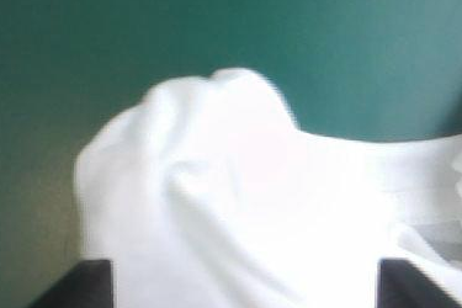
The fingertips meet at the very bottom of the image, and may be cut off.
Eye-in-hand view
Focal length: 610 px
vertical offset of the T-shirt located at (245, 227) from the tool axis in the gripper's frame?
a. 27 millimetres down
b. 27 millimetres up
a
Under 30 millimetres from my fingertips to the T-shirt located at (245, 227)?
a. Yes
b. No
b
